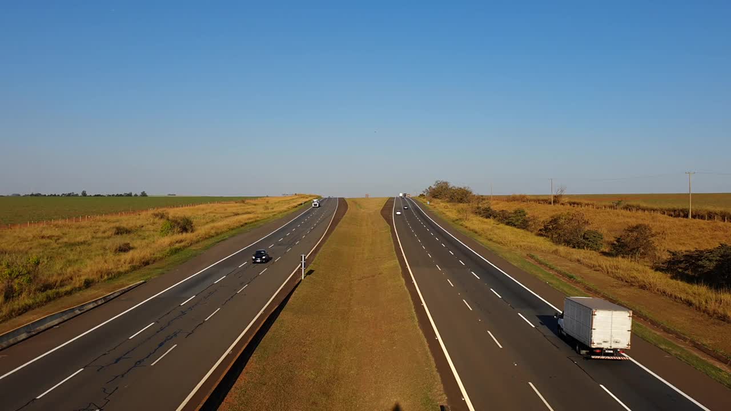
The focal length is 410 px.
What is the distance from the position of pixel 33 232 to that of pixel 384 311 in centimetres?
5476

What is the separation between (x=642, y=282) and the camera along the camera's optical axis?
35.0m

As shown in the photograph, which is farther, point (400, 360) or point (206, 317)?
point (206, 317)

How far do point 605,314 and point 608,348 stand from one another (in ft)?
5.52

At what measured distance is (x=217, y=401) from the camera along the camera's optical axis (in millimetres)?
15836

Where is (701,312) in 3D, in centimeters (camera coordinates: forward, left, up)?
(2756, -2269, -724)

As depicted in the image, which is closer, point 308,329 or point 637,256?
point 308,329

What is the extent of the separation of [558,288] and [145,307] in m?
31.6

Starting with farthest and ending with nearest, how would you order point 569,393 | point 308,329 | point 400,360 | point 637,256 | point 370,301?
point 637,256, point 370,301, point 308,329, point 400,360, point 569,393

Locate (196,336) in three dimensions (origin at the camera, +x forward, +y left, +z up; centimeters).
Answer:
(2241, 928, -720)

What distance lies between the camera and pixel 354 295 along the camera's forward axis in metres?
35.2

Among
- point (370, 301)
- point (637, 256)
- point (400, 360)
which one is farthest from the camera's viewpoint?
point (637, 256)

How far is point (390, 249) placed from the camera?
5291 cm

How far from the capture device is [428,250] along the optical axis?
52.0 meters

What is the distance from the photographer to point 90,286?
32875 millimetres

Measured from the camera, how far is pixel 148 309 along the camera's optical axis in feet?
89.9

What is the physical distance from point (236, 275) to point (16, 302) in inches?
602

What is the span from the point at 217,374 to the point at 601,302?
61.0 feet

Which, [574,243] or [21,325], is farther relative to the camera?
[574,243]

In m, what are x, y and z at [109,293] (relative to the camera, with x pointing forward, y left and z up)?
(30.69, 19.28, -6.64)

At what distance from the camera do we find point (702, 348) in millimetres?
21266

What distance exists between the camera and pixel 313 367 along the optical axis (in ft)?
66.9

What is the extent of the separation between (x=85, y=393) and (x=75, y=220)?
247 ft
